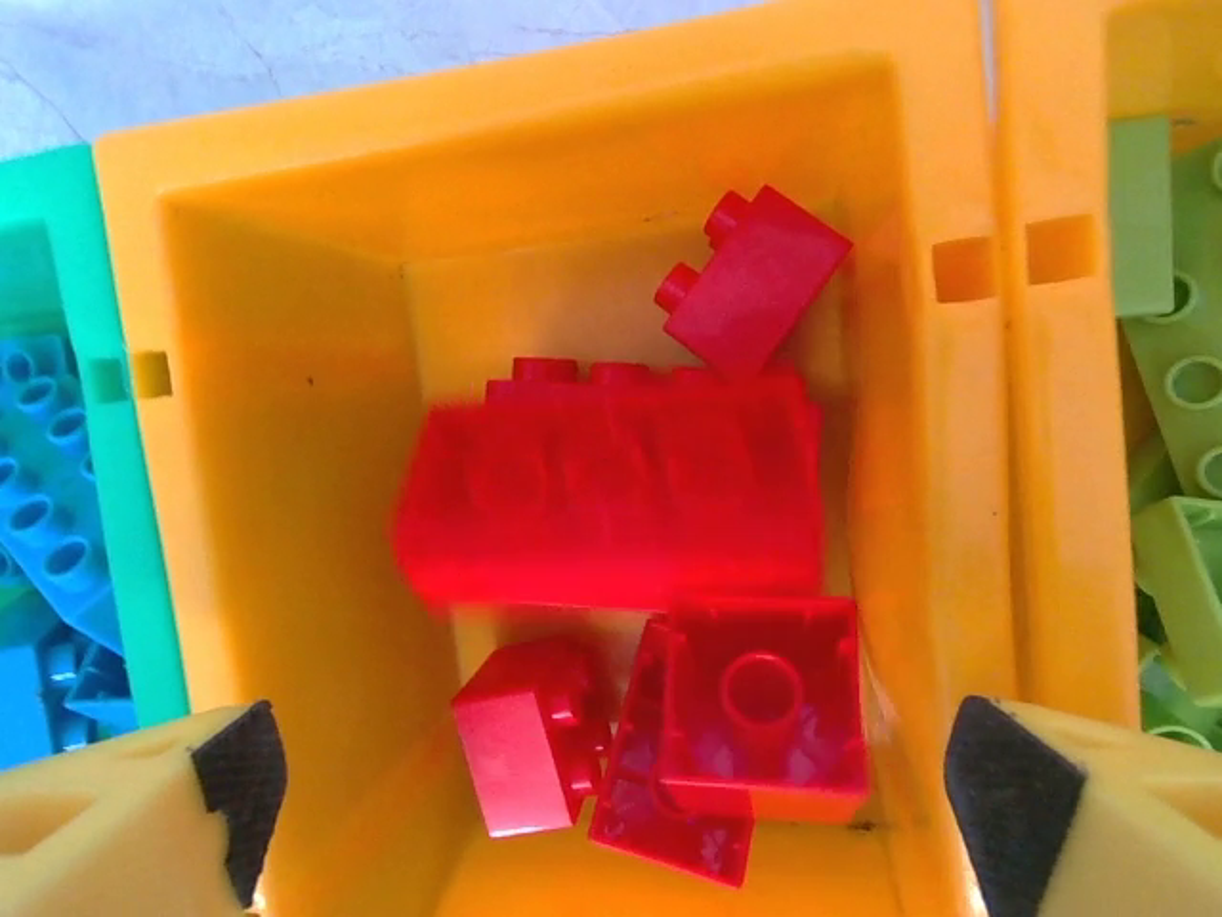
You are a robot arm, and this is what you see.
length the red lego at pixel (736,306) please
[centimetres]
The length of the red lego at pixel (736,306) is about 3.0 cm.

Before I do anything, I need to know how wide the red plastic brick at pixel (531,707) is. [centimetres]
Measured across, the red plastic brick at pixel (531,707) comes to 3.3 cm.

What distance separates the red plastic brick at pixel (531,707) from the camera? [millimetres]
The red plastic brick at pixel (531,707) sits 150 mm from the camera.

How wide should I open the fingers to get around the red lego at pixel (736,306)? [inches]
The physical width of the red lego at pixel (736,306) comes out to 0.7 in.

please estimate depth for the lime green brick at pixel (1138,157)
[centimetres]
In camera coordinates, the lime green brick at pixel (1138,157) has a depth of 12.0 cm.

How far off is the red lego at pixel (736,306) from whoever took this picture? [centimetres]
From the viewpoint of this photo, the red lego at pixel (736,306) is 13.3 cm away.

